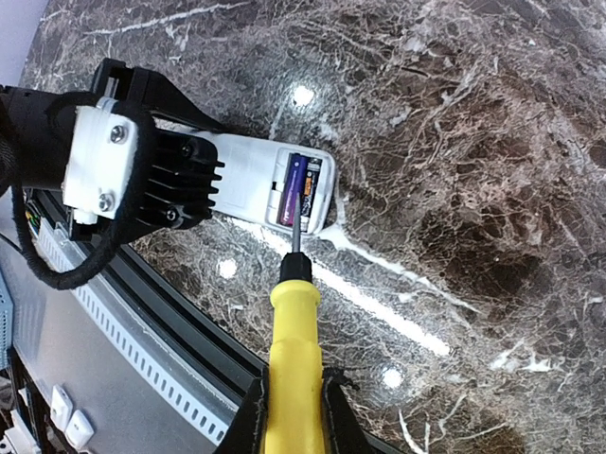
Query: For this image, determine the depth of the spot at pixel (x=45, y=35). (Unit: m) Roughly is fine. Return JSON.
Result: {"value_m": 0.38}
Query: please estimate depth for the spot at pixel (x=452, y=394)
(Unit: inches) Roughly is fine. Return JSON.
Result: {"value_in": 7}
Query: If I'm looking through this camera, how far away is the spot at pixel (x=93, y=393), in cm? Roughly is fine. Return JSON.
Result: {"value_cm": 35}
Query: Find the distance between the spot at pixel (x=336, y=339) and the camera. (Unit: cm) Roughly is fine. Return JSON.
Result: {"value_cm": 21}
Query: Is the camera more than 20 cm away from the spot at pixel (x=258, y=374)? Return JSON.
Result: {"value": true}
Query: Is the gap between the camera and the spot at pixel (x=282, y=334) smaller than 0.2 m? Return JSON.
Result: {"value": true}
